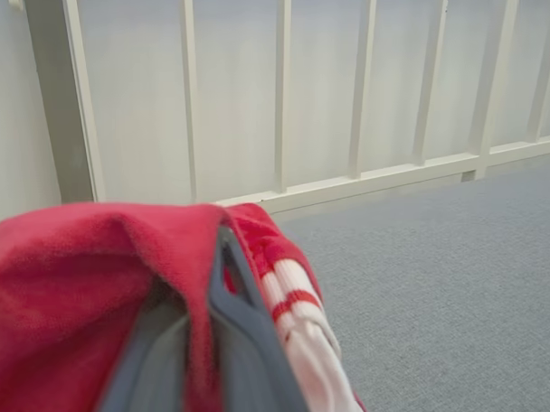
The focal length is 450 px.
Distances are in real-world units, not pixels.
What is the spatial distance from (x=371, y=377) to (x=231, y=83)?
2.800 ft

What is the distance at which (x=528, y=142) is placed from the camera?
1380 mm

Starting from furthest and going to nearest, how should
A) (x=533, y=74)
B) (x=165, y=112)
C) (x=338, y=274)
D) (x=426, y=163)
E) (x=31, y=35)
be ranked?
(x=533, y=74), (x=426, y=163), (x=165, y=112), (x=31, y=35), (x=338, y=274)

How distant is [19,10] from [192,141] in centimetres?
44.1

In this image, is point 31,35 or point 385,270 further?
point 31,35

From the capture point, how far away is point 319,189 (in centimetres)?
102.2

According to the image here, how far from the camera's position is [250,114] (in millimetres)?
1114

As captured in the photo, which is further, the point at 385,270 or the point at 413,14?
the point at 413,14

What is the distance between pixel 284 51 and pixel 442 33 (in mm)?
405

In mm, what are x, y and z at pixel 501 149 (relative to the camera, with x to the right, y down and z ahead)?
(602, -153, 1329)

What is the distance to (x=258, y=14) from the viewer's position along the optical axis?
1.00 metres

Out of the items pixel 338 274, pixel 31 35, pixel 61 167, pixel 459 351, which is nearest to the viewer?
pixel 459 351

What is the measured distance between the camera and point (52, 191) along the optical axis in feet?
3.20

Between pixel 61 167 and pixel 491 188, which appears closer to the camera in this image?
pixel 491 188

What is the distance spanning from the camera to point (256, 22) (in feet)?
3.30

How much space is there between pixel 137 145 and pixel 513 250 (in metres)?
0.81

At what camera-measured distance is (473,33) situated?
1.18 m

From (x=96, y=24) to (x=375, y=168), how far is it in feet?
2.45

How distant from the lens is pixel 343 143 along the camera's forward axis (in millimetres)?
1135

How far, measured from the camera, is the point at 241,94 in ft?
3.54

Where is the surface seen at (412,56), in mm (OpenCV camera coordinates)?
(315, -352, 1117)

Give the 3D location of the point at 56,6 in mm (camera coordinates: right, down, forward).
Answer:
(-416, -386, 784)

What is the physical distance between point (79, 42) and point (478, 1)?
0.95m
